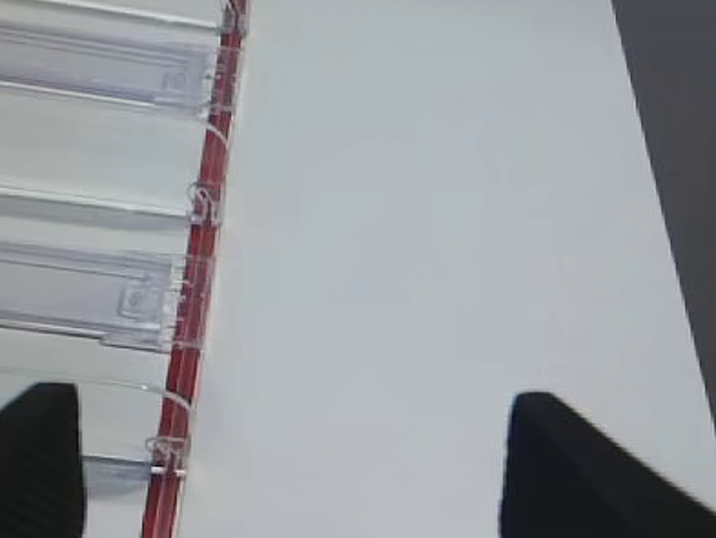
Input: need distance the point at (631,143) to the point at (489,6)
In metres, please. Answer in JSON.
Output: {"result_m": 0.106}
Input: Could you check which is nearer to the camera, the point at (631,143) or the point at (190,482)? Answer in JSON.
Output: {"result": "point at (190,482)"}
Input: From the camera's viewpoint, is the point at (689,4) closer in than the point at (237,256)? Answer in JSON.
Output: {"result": false}
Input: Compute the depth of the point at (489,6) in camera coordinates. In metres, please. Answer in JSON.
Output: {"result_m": 0.473}
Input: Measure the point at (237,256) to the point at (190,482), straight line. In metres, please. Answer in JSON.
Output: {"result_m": 0.094}
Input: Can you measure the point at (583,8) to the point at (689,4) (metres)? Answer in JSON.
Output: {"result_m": 0.125}
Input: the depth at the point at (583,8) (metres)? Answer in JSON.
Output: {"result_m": 0.488}
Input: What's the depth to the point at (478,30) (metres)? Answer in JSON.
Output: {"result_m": 0.460}
